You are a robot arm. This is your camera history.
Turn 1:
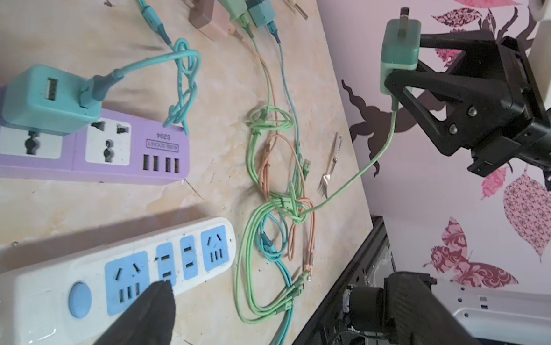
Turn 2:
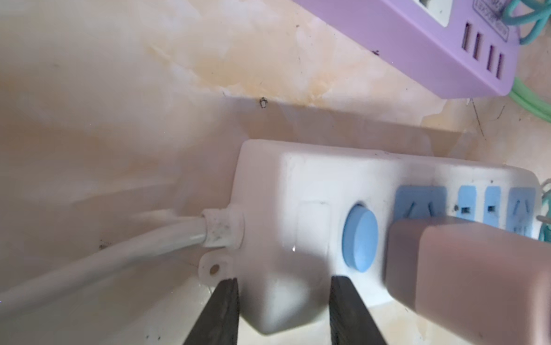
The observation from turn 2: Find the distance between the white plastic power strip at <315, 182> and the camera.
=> 4 inches
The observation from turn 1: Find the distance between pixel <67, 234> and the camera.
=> 10 inches
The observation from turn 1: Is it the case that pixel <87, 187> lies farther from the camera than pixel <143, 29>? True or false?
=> false
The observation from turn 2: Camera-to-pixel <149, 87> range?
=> 4 inches
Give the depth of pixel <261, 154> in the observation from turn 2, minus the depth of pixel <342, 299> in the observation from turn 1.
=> -19 inches
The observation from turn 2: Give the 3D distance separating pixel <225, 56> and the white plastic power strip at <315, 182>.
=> 2 inches
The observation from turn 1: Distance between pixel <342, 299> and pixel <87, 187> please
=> 18 inches
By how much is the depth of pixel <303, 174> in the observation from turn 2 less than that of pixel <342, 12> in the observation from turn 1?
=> 27 inches
